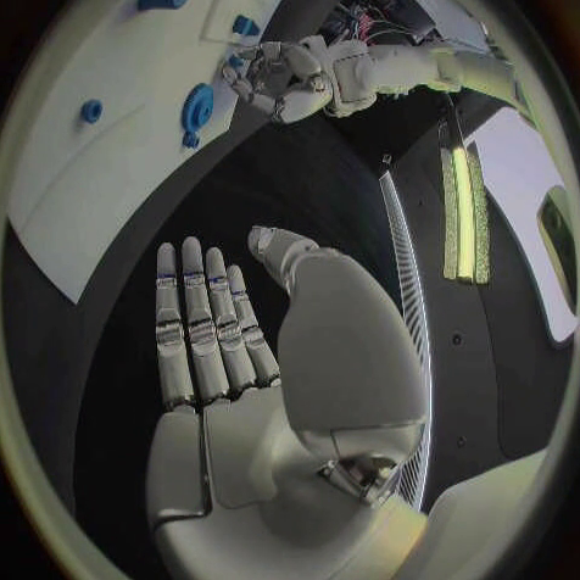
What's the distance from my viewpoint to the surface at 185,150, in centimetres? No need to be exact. 20
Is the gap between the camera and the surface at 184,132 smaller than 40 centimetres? yes
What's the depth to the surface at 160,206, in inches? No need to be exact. 9
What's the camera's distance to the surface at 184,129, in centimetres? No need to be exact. 16
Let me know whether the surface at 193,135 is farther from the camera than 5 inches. yes
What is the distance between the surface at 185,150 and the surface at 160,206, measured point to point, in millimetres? 92
